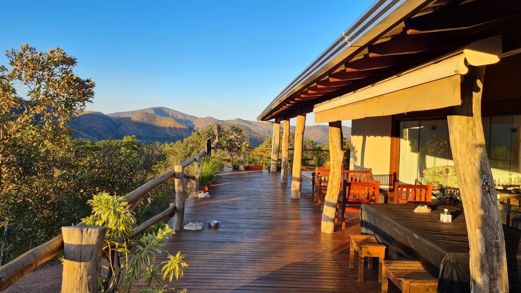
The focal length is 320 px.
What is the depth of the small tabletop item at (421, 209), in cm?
388.9
